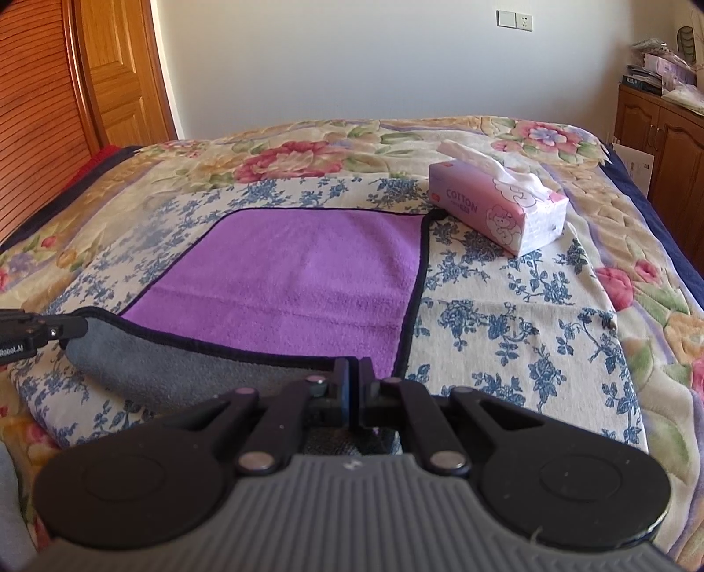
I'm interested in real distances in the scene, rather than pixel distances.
Let me check the distance from point (315, 82) to point (374, 49). about 0.4 meters
camera to point (106, 241) distance pls about 0.5 meters
Of point (374, 49) and point (606, 361), which lies nearer to the camera? point (606, 361)
Quick one: depth of point (180, 192)? about 0.6 meters
